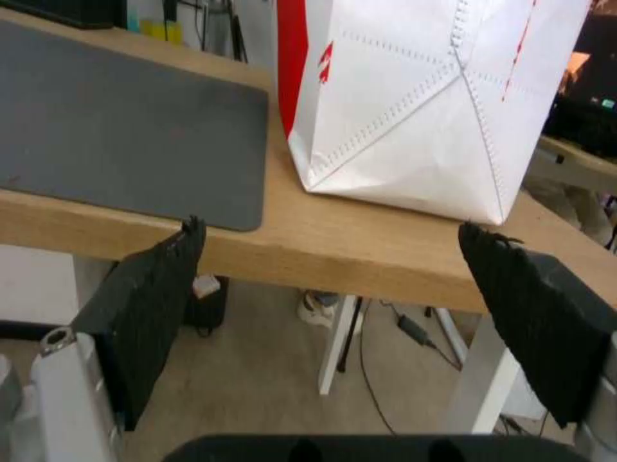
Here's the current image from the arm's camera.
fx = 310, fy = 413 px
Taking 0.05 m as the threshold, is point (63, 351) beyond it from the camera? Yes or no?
yes
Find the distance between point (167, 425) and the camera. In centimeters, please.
88.7 cm from the camera.
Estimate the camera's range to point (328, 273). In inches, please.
Somewhere near 7.6 in.
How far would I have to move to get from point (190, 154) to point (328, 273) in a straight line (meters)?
Roughly 0.146 m.
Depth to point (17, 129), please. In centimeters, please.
Its depth is about 22.7 cm.
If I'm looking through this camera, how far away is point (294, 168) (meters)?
0.285 m from the camera.
